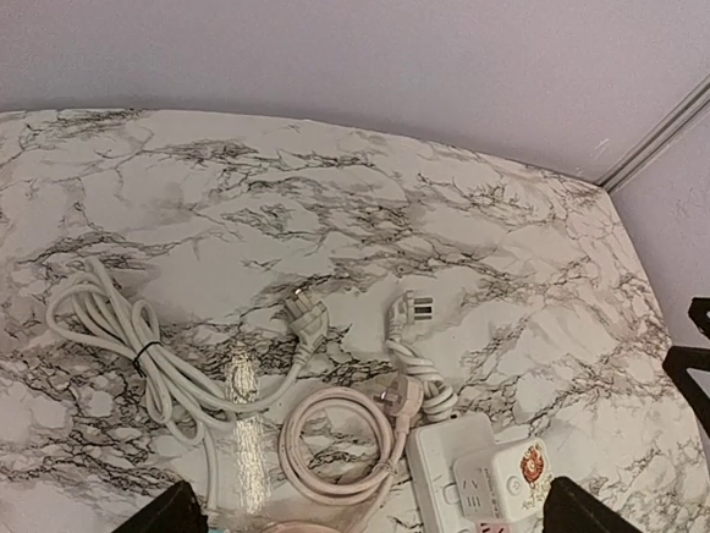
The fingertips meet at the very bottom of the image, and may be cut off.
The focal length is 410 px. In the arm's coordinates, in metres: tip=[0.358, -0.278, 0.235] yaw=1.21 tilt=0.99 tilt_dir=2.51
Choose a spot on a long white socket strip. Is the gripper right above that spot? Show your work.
Long white socket strip: at (435, 445)
Where the gripper would land: (260, 501)
Gap right in the image ≈ 0.135 m
Gap up in the image ≈ 0.048 m
Image right, in the arm's axes = (cos(yaw), sin(yaw)) = (cos(1.21), sin(1.21)) = (0.353, 0.936)
Image up, in the arm's axes = (-sin(yaw), cos(yaw)) = (-0.936, 0.353)
Move = gap right × image right + gap up × image up = 0.135 × (0.353, 0.936) + 0.048 × (-0.936, 0.353) = (0.003, 0.143) m
Target = tip + move = (0.358, -0.278) + (0.003, 0.143) = (0.361, -0.135) m
Distance to move = √(0.003² + 0.143²) = 0.143 m
Lined up (within 0.02 m)? 0.143 ≥ 0.02, so no
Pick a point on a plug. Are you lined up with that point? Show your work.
Plug: at (307, 313)
Where the gripper would land: (260, 501)
Gap right in the image ≈ 0.023 m
Gap up in the image ≈ 0.150 m
Image right, in the arm's axes = (cos(yaw), sin(yaw)) = (cos(1.21), sin(1.21)) = (0.353, 0.936)
Image up, in the arm's axes = (-sin(yaw), cos(yaw)) = (-0.936, 0.353)
Move = gap right × image right + gap up × image up = 0.023 × (0.353, 0.936) + 0.150 × (-0.936, 0.353) = (-0.132, 0.074) m
Target = tip + move = (0.358, -0.278) + (-0.132, 0.074) = (0.226, -0.204) m
Distance to move = √((-0.132)² + 0.074²) = 0.151 m
Lined up (within 0.02 m)? 0.151 ≥ 0.02, so no
